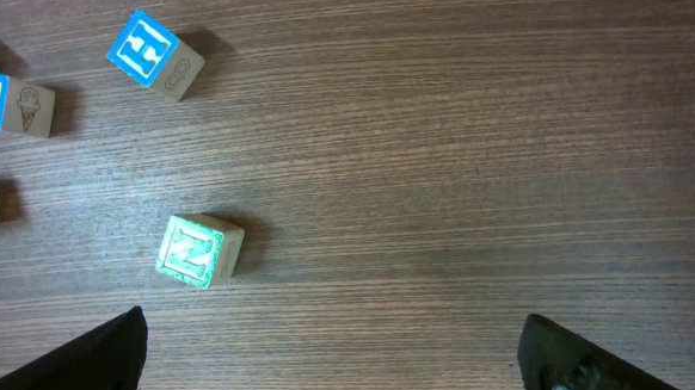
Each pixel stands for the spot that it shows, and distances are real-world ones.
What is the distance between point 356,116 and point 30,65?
0.204 m

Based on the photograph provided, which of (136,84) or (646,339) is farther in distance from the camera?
(136,84)

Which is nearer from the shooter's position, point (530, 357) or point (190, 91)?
point (530, 357)

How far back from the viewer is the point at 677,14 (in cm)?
19.7

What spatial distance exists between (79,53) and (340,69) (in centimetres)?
15.9

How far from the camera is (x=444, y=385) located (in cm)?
20.4

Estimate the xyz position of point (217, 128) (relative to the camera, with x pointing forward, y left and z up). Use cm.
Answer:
(21.7, 7.4, 3.8)

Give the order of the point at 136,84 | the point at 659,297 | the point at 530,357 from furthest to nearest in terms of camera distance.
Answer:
the point at 136,84
the point at 659,297
the point at 530,357

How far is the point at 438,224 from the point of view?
0.205 m

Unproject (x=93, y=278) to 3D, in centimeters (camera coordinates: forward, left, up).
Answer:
(22.2, 15.0, -4.9)

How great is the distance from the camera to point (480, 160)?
20.4cm

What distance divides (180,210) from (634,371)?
209 mm

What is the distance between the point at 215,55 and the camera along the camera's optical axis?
0.713 ft

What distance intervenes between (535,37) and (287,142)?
0.142m

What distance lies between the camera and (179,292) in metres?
0.218

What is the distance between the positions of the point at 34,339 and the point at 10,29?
19.1 cm

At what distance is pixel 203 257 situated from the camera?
185mm

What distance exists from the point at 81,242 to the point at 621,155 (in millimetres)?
301

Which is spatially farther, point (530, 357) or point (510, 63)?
point (510, 63)

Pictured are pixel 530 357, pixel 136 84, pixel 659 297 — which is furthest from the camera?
pixel 136 84

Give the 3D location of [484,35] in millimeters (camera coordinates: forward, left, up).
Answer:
(205, -72, 84)

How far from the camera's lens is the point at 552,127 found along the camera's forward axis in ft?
0.660

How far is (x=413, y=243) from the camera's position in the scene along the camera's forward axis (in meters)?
0.206
